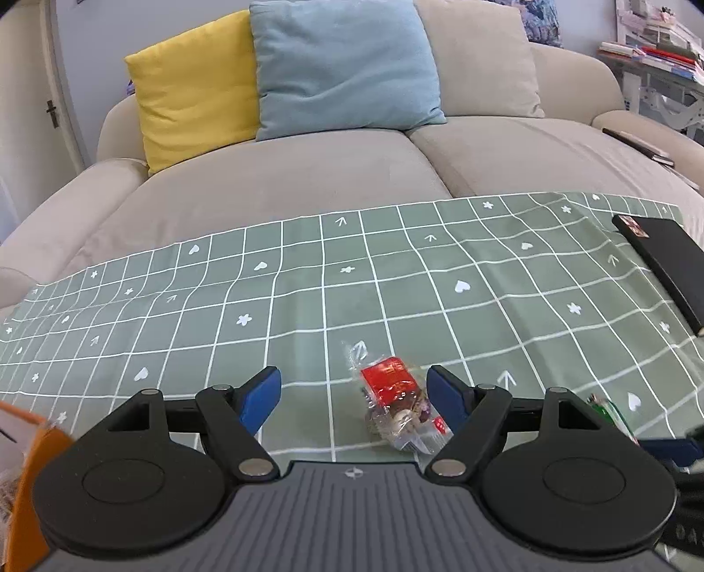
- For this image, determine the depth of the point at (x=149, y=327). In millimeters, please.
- The point at (x=149, y=327) sits about 285 mm away.
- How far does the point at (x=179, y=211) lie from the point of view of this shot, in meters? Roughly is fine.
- 0.46 m.
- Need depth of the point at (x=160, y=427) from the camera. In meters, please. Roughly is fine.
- I'd estimate 0.07 m.
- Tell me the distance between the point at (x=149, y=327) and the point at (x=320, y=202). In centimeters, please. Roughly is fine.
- Best guess: 27 cm.
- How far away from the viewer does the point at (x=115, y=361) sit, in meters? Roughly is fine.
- Close to 0.25 m.
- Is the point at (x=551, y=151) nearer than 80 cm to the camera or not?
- Yes.
